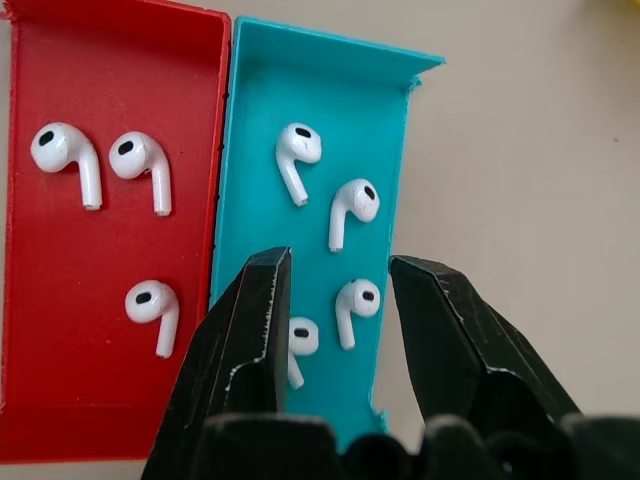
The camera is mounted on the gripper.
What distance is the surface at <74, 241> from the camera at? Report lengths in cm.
14.5 centimeters
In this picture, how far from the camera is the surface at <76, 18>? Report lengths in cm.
13.1 centimeters
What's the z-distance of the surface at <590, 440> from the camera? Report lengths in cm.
5.0 centimeters
